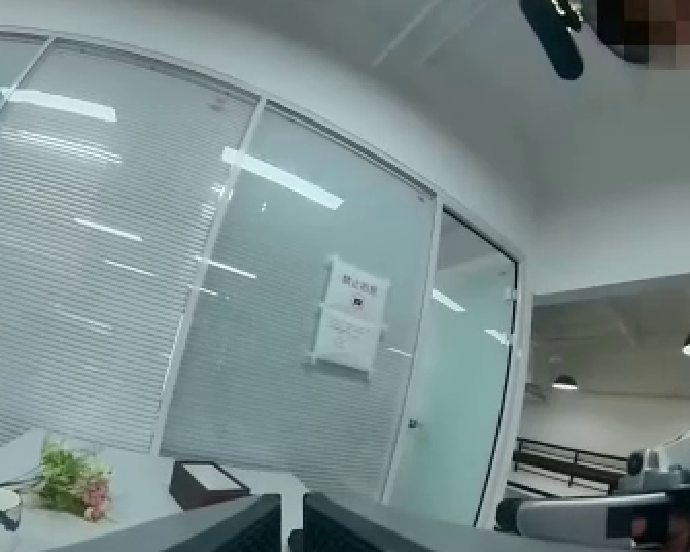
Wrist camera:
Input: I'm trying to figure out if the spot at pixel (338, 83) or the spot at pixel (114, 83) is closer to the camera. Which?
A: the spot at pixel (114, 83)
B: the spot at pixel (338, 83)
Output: A: the spot at pixel (114, 83)
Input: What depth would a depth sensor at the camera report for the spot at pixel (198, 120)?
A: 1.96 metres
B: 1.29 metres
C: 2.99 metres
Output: B: 1.29 metres
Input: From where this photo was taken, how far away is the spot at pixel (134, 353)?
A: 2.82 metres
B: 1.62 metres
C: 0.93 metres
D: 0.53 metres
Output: C: 0.93 metres
